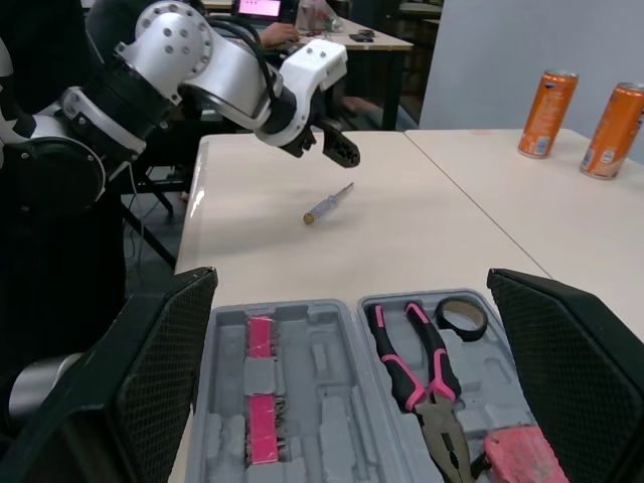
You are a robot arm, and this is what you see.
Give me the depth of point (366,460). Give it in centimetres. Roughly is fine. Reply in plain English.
The scene depth at point (366,460) is 24 cm.

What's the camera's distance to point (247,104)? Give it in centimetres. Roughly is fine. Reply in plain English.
Seen from the camera, point (247,104) lies at a depth of 34 cm.

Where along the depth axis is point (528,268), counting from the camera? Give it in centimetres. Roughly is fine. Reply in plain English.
The camera sees point (528,268) at a depth of 42 cm.

